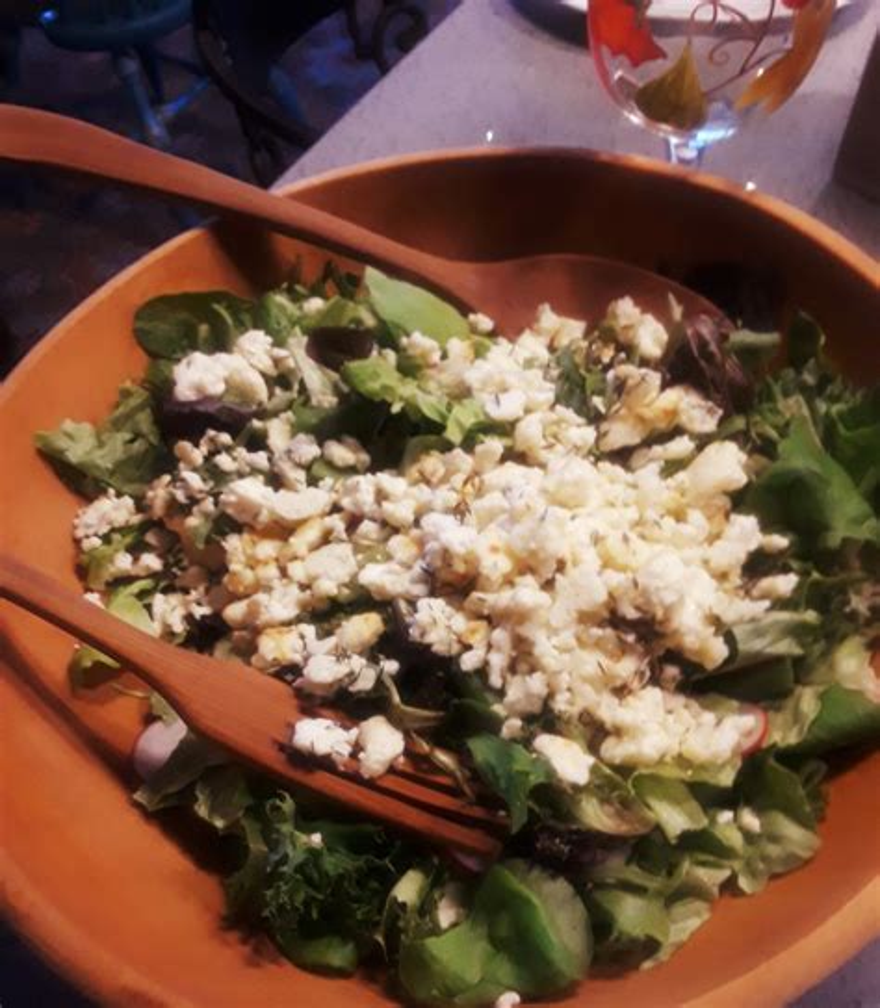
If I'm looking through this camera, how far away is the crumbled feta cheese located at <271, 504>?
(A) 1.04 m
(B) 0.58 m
(B) 0.58 m

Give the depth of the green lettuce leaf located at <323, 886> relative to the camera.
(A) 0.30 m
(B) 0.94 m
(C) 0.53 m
(C) 0.53 m

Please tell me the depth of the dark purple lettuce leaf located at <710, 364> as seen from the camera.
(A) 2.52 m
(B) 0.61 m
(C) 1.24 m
(B) 0.61 m

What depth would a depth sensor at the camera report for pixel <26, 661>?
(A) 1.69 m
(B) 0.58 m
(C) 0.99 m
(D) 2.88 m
(B) 0.58 m

